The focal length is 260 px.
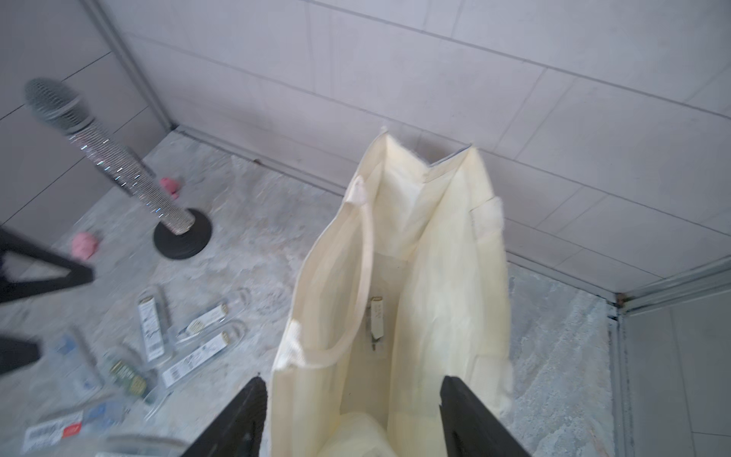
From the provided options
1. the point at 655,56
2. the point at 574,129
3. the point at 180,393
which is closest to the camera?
the point at 655,56

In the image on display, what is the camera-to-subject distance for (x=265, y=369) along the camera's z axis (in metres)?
0.45

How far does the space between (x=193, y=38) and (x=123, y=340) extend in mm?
539

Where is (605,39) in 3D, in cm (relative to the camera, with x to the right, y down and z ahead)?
(27.5, -20.7, 28.1)

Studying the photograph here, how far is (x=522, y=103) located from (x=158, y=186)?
0.56m

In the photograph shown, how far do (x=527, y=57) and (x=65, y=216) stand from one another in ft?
3.04

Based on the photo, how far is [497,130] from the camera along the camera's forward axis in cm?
39.9

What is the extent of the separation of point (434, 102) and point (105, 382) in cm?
69.0

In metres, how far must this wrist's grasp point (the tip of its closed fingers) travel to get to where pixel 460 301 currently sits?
0.24

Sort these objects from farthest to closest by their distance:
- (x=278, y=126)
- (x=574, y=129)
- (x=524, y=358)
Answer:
1. (x=278, y=126)
2. (x=524, y=358)
3. (x=574, y=129)

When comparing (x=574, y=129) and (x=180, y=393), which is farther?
(x=180, y=393)

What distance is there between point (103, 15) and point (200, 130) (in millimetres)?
250

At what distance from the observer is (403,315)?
43.5cm

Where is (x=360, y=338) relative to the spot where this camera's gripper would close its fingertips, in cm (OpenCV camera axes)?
(1.0, 11.1, 36.0)

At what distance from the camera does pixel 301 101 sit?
500mm

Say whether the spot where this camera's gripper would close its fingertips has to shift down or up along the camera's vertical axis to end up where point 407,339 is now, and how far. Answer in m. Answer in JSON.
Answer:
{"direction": "down", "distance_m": 0.093}

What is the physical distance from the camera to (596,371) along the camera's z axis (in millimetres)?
464

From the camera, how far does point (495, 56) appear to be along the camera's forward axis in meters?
0.33

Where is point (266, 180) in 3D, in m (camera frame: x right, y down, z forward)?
(-0.220, -0.140, 0.640)

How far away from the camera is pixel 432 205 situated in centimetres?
37.5

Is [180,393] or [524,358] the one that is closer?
[180,393]

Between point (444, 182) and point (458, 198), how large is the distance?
0.095 feet

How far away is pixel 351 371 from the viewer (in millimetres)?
439

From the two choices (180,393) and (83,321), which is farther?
(83,321)

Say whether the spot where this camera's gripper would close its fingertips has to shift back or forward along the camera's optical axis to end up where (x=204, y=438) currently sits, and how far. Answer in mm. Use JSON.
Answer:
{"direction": "back", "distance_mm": 32}

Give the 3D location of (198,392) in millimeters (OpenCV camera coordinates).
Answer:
(-261, 236, 427)

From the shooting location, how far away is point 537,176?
42.9 centimetres
